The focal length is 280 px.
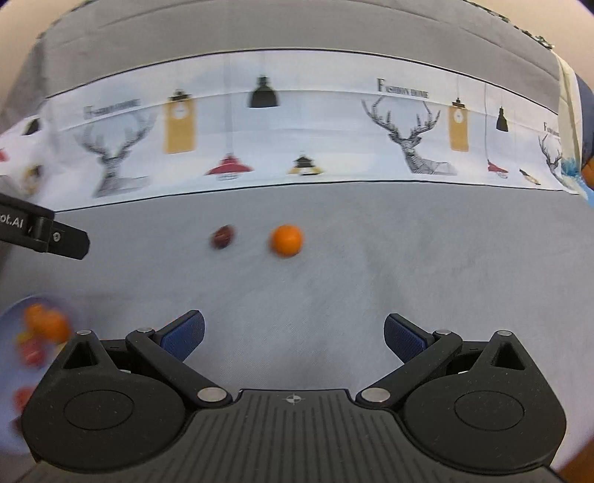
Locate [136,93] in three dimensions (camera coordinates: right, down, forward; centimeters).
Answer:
(-32.2, -31.4, 42.6)

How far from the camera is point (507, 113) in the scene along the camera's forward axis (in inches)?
20.58

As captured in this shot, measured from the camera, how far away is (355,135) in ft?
1.699

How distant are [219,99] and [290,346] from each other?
18.05 inches

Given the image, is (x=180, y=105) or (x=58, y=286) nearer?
(x=58, y=286)

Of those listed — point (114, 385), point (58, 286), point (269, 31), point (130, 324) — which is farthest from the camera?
point (269, 31)

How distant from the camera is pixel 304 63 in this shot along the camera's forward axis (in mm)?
454

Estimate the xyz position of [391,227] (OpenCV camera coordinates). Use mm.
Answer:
(130, -30, 367)

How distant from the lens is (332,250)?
0.333m

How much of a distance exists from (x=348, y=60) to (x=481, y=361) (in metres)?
0.571

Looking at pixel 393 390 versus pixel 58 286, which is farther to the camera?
pixel 58 286

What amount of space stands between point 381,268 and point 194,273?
0.702 feet

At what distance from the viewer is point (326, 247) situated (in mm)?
335

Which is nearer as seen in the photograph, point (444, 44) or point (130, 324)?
point (130, 324)

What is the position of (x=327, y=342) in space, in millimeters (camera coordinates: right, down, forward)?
(28, 84, 241)

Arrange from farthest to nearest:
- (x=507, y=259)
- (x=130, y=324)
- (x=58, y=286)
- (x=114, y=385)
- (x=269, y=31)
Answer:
(x=269, y=31) → (x=507, y=259) → (x=58, y=286) → (x=130, y=324) → (x=114, y=385)

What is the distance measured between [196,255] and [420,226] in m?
0.306

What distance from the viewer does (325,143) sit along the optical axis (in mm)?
514

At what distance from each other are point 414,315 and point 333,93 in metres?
0.439

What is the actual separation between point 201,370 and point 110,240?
25.3cm

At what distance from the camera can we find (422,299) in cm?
27.5

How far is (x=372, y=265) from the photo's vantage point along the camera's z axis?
1.027 feet

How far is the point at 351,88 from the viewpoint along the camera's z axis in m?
0.484
